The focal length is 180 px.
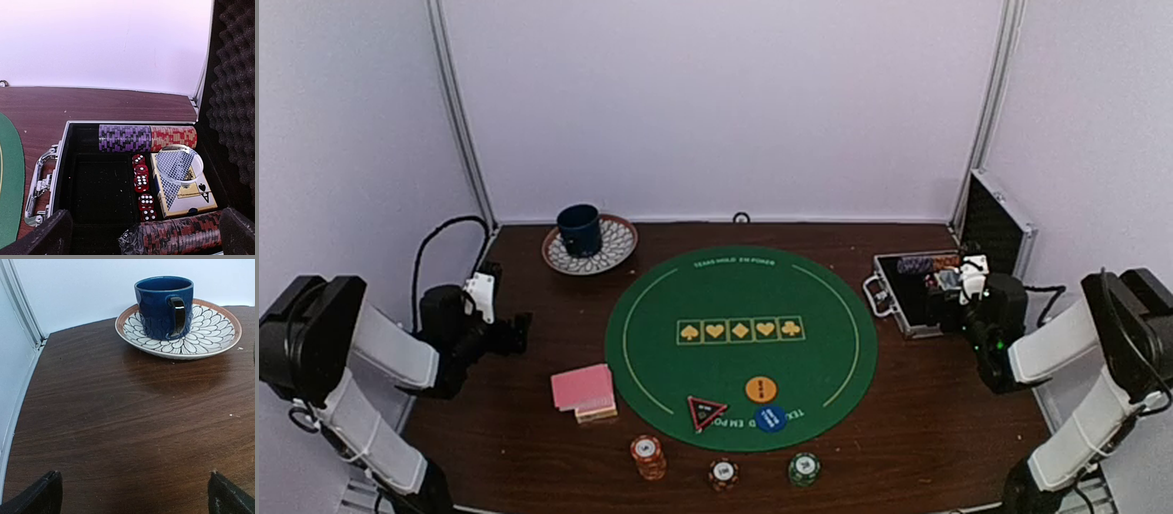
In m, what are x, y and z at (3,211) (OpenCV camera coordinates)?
(-0.156, 0.102, 0.170)

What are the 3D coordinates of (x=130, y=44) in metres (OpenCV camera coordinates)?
(0.004, -0.180, 0.367)

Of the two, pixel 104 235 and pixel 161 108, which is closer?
pixel 104 235

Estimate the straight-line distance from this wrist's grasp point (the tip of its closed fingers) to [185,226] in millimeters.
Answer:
76

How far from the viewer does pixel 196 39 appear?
34.9cm

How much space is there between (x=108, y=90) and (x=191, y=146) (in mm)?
237

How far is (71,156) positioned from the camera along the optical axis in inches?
8.86

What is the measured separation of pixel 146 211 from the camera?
0.586ft

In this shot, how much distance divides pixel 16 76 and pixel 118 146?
37.0 centimetres

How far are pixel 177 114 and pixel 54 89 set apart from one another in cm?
28.4

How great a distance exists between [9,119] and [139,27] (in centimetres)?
32.4

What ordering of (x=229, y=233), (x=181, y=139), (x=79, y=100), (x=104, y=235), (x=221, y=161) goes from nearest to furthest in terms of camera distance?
1. (x=229, y=233)
2. (x=104, y=235)
3. (x=221, y=161)
4. (x=181, y=139)
5. (x=79, y=100)

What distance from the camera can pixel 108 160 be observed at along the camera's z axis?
238 mm

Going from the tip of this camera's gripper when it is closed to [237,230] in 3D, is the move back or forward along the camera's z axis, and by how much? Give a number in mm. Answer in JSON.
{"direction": "back", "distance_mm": 21}

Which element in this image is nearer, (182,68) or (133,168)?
(133,168)

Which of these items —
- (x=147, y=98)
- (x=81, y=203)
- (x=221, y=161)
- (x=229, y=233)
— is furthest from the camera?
(x=147, y=98)

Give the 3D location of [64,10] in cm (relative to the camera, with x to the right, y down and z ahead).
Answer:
(-14.0, -24.6, 31.2)

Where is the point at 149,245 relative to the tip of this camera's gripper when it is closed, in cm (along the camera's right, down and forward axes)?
(0.7, 4.7, 3.9)

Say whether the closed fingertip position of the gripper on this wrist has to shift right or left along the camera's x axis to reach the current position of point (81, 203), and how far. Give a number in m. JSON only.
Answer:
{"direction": "left", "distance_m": 0.062}

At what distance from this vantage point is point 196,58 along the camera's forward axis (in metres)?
0.378

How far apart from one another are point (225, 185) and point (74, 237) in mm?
179

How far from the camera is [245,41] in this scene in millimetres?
142

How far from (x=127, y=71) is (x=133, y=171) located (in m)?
0.264

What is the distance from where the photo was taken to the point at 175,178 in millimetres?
204

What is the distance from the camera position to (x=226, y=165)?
0.669ft

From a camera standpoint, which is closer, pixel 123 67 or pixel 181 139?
pixel 181 139

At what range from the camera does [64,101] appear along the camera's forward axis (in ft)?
1.191
